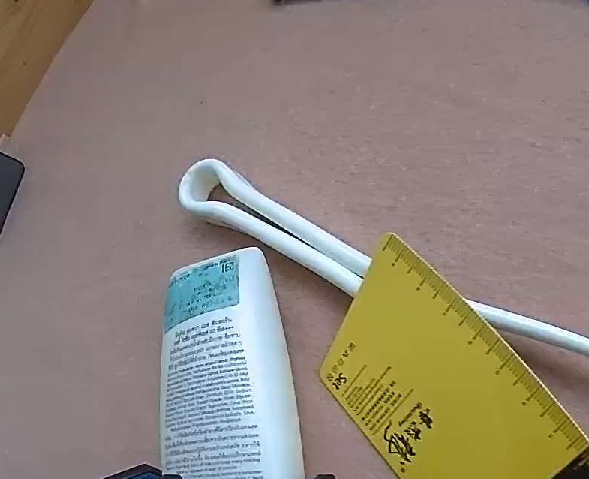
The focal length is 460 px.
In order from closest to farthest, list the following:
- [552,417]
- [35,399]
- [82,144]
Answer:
[552,417] < [35,399] < [82,144]

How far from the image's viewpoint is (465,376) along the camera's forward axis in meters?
0.10

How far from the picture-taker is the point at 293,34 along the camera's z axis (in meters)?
0.21

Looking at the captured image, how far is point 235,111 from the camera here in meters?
0.20

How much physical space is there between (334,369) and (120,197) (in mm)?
141

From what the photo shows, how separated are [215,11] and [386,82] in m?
0.13

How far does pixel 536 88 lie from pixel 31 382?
0.849 feet

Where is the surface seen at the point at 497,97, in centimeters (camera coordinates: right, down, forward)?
(7.2, -5.4, 15.1)

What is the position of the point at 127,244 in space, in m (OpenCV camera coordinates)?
(-0.074, 0.000, 0.200)

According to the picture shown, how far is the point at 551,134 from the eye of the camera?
13.7 cm

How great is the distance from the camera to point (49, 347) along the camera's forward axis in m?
0.20

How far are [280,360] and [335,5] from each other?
0.17 metres

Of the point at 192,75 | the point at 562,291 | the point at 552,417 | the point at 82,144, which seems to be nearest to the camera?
the point at 552,417

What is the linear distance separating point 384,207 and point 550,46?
0.10m

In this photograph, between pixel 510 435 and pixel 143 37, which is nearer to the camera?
pixel 510 435

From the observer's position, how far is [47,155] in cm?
27.3

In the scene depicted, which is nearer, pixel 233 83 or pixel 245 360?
pixel 245 360

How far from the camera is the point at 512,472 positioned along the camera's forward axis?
3.54 inches

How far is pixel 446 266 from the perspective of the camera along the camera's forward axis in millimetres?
136

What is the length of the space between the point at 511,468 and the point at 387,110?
0.13 m

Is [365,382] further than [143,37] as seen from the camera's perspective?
No

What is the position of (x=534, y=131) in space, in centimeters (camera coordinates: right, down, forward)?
(8.0, -4.1, 14.0)

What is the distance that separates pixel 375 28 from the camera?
0.19m
